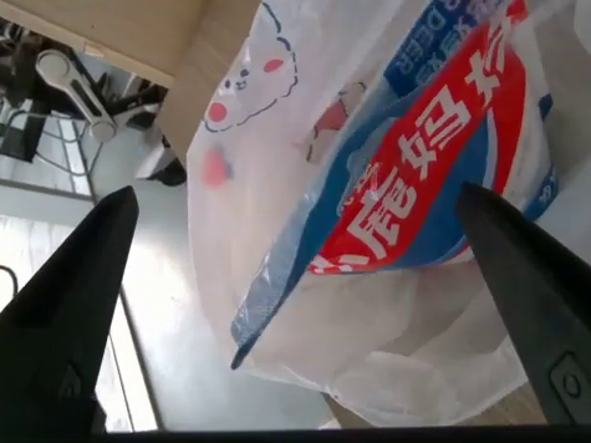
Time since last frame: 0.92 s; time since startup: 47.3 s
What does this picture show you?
It shows a red, blue and white package with a crinkled, translucent white plastic bag, seen between two dark gripper fingers.

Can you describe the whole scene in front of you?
A thin whitish plastic bag with a cute cartoon face printed on it lies between my dark gripper fingers, with a shiny red, blue and white package in or on it. The package has large white Chinese characters on a red band. Off to the left I can see a grey floor and some blurry equipment with cables.

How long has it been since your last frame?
It has been 0.92 s since my last frame.

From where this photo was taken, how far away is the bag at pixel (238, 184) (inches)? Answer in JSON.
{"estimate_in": 10}

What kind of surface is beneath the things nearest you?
A brown, wood-like surface

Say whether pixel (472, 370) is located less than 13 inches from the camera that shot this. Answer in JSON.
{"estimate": true}

